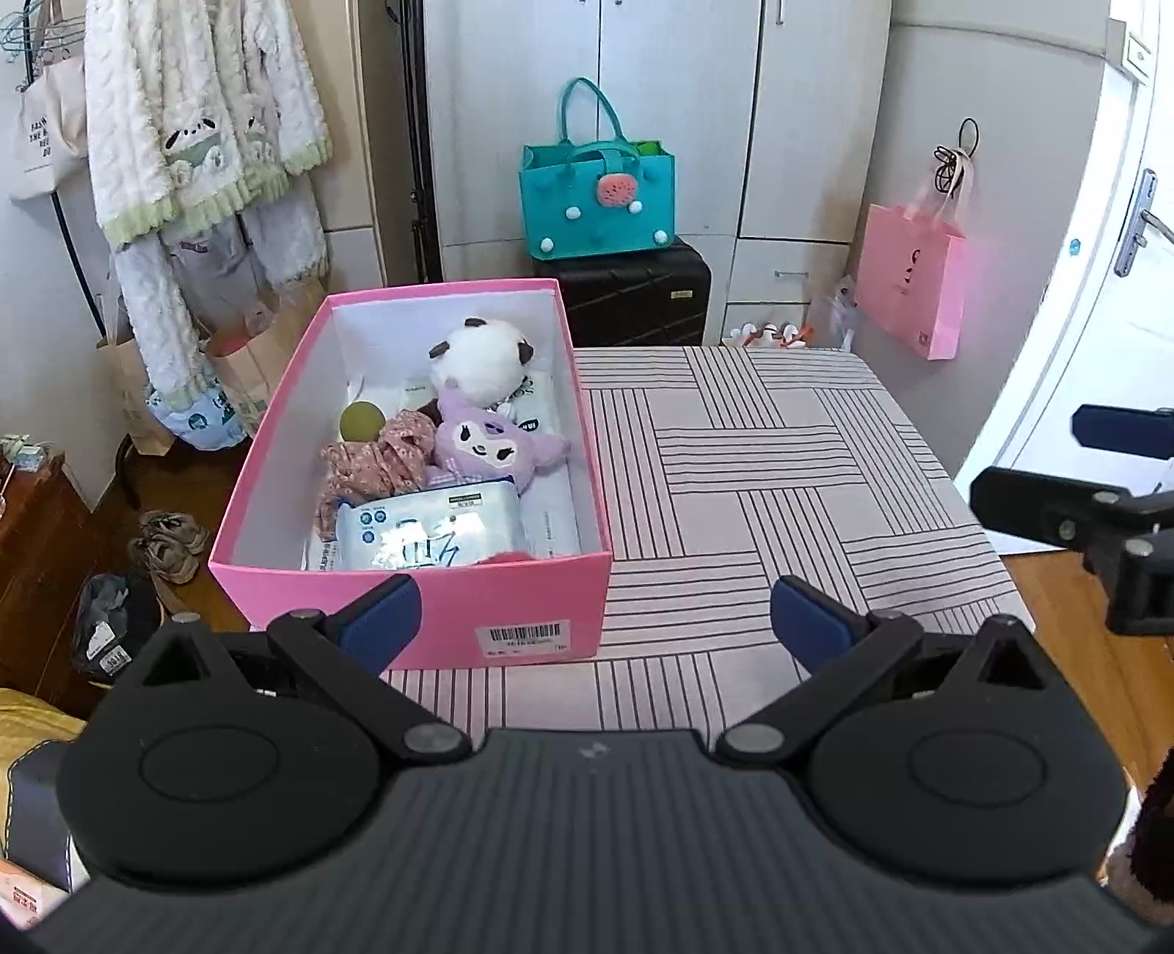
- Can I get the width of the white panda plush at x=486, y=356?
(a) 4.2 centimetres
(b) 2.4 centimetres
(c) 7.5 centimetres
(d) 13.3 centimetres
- (c)
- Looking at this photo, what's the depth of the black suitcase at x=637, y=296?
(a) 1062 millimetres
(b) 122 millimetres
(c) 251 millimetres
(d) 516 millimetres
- (a)
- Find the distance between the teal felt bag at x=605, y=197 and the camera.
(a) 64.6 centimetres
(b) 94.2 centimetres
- (b)
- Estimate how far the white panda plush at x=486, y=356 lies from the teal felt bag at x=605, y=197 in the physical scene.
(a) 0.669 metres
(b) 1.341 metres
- (a)
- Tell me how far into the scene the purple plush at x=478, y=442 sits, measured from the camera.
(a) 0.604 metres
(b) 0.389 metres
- (b)
